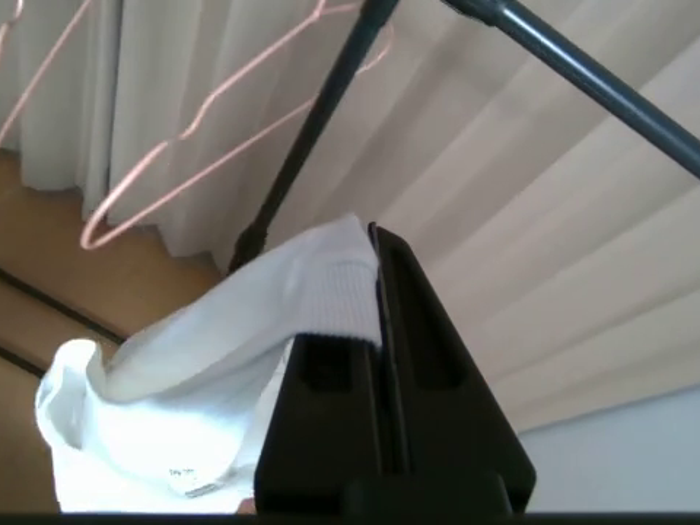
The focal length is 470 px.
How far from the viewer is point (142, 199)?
4.094 feet

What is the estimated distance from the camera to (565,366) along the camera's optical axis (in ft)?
3.85

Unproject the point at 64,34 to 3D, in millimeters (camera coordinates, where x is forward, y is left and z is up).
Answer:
(883, 553, 443)

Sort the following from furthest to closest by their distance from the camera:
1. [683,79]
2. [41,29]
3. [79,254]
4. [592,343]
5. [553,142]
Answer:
[79,254] > [592,343] > [41,29] > [553,142] > [683,79]

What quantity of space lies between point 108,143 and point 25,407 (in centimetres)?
64.0

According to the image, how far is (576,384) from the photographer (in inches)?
47.93

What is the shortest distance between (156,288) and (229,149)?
20.53 inches

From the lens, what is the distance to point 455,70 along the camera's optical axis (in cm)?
74.9

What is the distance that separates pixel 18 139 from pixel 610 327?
1562mm

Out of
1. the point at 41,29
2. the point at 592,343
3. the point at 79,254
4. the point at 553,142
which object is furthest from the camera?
the point at 79,254

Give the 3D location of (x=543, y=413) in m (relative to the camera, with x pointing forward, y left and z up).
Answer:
(1.356, -0.544, -0.426)

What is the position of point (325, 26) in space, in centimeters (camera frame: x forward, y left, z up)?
(76.5, 3.9, 38.4)

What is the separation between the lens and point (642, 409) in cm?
116.8

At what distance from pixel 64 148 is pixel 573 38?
3.858 ft

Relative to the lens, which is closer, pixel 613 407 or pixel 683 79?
pixel 683 79

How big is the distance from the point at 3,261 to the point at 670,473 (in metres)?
1.65

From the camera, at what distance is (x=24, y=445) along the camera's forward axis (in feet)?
3.34

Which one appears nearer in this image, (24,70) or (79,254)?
(24,70)

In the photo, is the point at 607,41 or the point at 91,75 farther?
the point at 91,75

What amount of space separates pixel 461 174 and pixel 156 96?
2.119ft

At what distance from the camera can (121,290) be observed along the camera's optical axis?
1.28 meters

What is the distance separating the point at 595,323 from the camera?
1.03 meters

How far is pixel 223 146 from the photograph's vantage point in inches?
40.55
